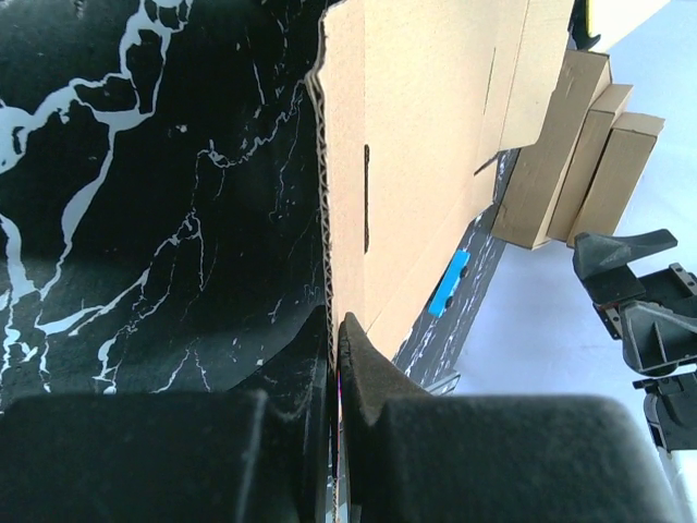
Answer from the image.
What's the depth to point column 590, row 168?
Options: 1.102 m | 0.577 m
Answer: 0.577 m
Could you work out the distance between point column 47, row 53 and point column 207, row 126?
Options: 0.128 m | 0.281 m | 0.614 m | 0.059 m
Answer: 0.059 m
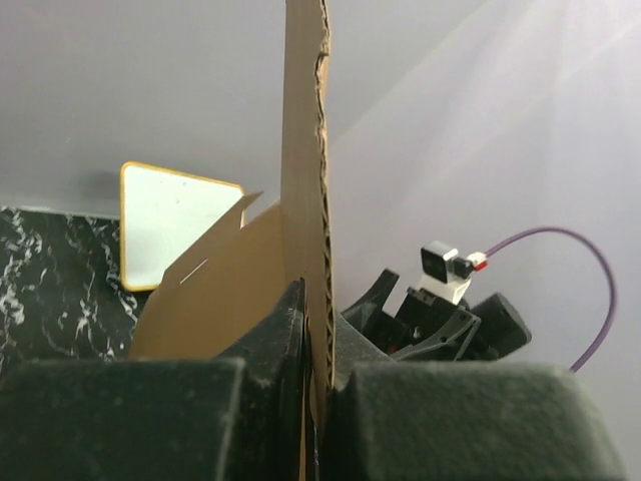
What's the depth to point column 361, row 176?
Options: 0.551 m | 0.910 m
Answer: 0.910 m
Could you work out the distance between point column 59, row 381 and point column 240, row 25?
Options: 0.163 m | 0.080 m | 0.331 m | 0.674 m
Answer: 0.674 m
